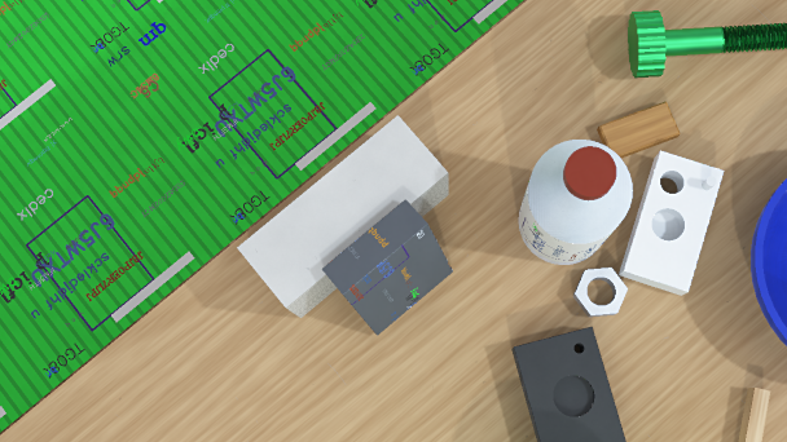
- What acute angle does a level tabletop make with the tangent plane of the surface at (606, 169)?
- About 0 degrees
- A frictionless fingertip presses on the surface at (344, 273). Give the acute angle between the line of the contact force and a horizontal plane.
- About 75 degrees
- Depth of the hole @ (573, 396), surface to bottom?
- About 6 millimeters
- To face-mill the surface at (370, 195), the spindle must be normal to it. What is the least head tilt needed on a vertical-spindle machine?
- About 0 degrees
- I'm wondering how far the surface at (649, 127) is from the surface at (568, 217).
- About 172 millimeters
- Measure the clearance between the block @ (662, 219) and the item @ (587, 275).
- About 4 millimeters
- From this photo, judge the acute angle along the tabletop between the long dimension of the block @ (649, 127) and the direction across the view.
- About 20 degrees
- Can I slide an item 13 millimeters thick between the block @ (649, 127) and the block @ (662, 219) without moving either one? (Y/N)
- N
